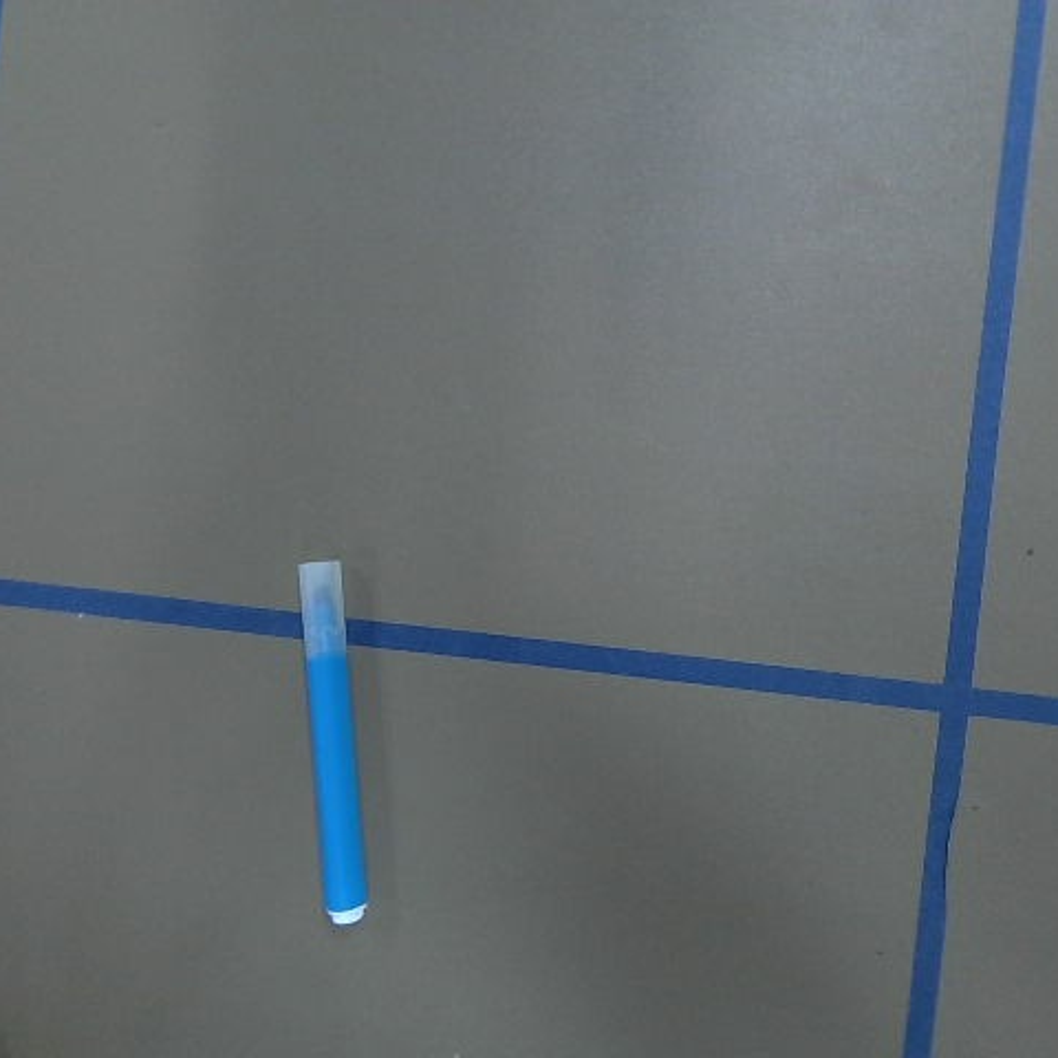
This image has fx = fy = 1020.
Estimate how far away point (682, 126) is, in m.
0.383
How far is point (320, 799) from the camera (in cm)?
37.3
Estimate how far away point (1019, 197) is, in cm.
37.6
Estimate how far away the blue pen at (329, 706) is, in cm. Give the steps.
Physical span ≈ 13.3 cm
Edges: (318, 562), (348, 924)
Span in pixels = √((348 − 318)² + (924 − 562)²) = 363 px
Distance from the camera = focal length × physical span ÷ span in pixels = 1020 × 13.3 ÷ 363 = 37.4 cm
